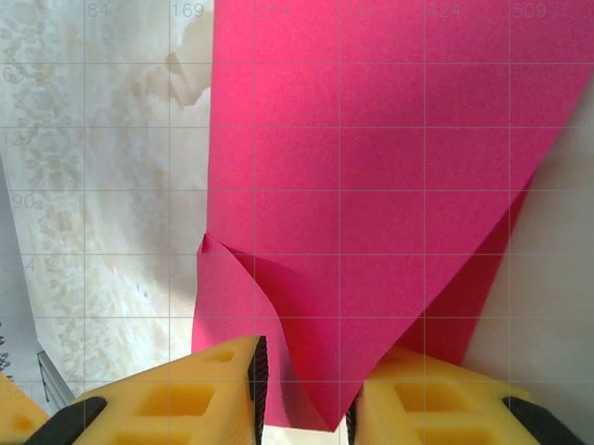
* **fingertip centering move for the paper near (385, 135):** Right by 1.7 cm, up by 4.8 cm.
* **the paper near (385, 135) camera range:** 8.4 cm.
